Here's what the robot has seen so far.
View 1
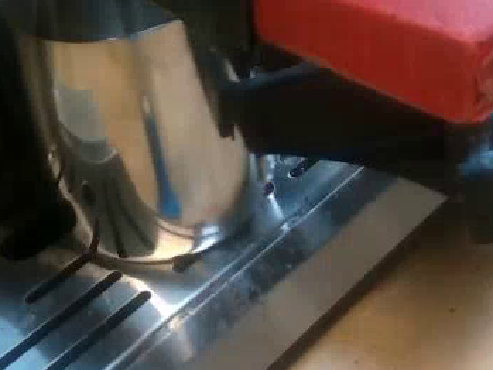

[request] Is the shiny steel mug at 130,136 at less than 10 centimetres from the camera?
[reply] nope
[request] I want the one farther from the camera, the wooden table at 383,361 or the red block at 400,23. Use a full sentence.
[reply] Of the wooden table at 383,361 and the red block at 400,23, the one sitting further away is the wooden table.
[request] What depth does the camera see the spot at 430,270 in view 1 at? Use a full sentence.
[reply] The distance between the lens and the spot at 430,270 in view 1 is 35.5 centimetres.
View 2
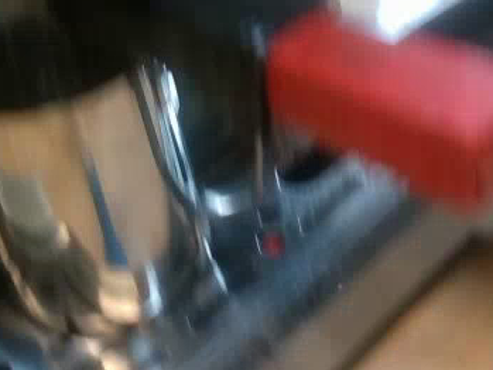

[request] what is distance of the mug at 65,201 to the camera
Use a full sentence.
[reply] The z-distance from the camera to the mug at 65,201 is 27.1 centimetres.
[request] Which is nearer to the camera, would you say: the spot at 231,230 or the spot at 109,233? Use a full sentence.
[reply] In this photo, of the spot at 231,230 and the spot at 109,233, the one closer to the camera is the spot at 109,233.
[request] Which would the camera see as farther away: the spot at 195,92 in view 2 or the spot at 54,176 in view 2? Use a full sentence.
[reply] Of the spot at 195,92 in view 2 and the spot at 54,176 in view 2, the more distant from the viewpoint is the spot at 54,176 in view 2.
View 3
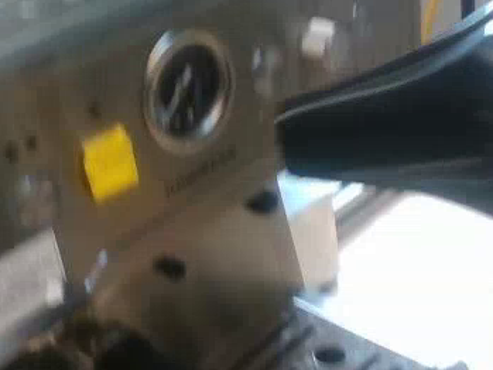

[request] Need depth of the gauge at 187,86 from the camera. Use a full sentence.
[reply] The z-distance from the camera to the gauge at 187,86 is 31.7 centimetres.
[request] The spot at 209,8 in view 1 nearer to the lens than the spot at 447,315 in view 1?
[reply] yep
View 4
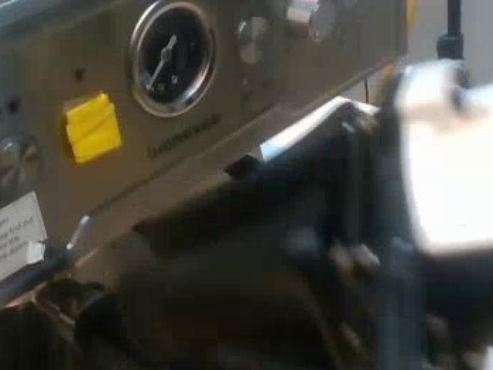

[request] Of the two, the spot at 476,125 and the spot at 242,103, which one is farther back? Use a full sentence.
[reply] Comparing how far the spot at 476,125 and the spot at 242,103 are from the camera, the farther is the spot at 242,103.
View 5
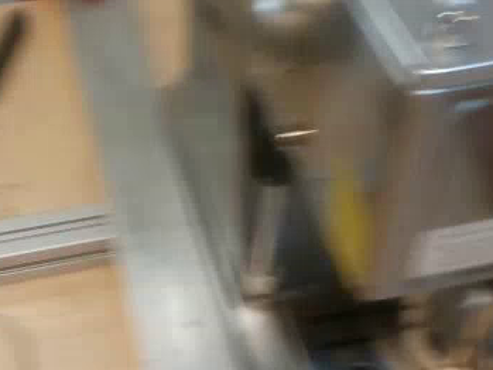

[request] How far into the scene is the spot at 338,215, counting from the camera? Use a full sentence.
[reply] The distance from the camera to the spot at 338,215 is 27.4 centimetres.
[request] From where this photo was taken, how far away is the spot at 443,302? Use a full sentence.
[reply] The spot at 443,302 appears at a camera distance of 40.1 centimetres.
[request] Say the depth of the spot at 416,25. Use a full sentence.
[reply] The distance from the camera to the spot at 416,25 is 21.5 centimetres.
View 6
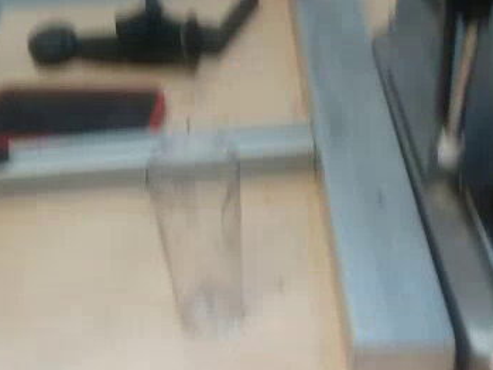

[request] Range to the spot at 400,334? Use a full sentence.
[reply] From the lens, the spot at 400,334 is about 44.7 centimetres away.
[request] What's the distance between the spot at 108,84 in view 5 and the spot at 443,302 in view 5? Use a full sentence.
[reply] The direct distance between the spot at 108,84 in view 5 and the spot at 443,302 in view 5 works out to 28.2 centimetres.
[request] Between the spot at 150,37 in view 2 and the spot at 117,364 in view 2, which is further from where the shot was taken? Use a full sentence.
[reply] Of the pair the spot at 117,364 in view 2 and the spot at 150,37 in view 2, the one farther out is the spot at 117,364 in view 2.
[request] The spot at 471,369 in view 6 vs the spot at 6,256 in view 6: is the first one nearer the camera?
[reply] yep
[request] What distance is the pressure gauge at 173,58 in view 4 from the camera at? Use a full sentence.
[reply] The camera sees the pressure gauge at 173,58 in view 4 at a depth of 31.7 centimetres.
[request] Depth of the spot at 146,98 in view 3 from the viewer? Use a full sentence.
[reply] The spot at 146,98 in view 3 is at a depth of 30.3 centimetres.
